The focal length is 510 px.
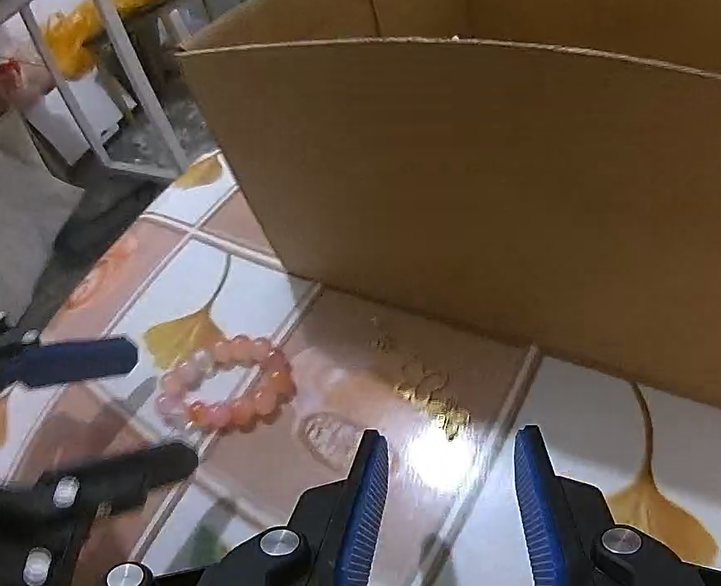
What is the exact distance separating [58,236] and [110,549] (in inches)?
57.27

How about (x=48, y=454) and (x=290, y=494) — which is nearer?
(x=290, y=494)

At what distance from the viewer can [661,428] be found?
0.14m

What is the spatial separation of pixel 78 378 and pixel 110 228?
123.3cm

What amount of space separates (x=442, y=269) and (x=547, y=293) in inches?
1.41

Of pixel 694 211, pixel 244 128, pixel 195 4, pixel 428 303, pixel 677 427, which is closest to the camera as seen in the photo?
pixel 694 211

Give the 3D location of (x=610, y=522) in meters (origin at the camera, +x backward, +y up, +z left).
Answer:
(-0.077, -0.042, -0.044)

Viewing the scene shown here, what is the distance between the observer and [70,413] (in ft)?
0.71

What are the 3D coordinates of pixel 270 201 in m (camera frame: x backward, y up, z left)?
(-0.189, 0.034, 0.035)

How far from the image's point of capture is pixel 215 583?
0.07 m

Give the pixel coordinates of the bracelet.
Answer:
(229, 383)

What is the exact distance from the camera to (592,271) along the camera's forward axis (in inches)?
4.82

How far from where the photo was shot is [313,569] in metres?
0.07

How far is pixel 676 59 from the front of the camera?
0.767 ft

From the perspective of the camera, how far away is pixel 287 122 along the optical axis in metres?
0.14

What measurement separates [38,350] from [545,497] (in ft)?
0.62

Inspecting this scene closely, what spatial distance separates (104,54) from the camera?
1560 millimetres

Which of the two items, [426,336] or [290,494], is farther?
[426,336]

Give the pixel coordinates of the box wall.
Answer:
(606,192)
